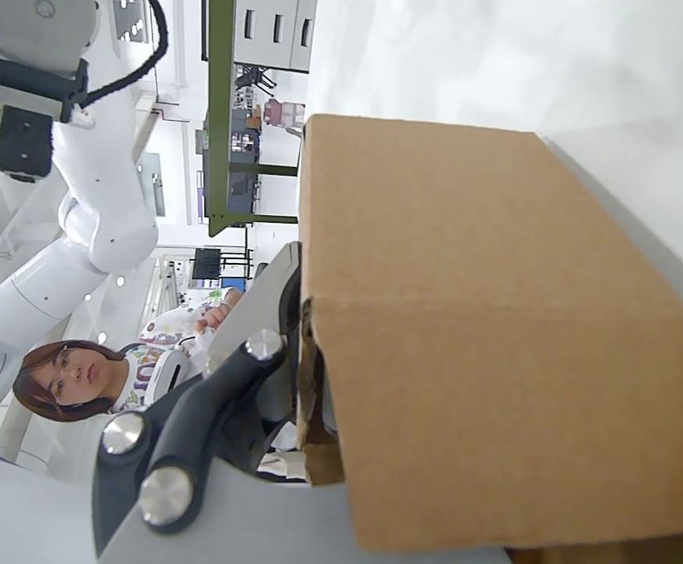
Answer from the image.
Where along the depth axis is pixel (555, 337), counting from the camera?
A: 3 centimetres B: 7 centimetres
B
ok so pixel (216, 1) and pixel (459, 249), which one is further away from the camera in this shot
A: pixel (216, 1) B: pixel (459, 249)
A
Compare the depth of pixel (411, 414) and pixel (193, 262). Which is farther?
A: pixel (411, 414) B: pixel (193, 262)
B
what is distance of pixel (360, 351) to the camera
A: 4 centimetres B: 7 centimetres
B
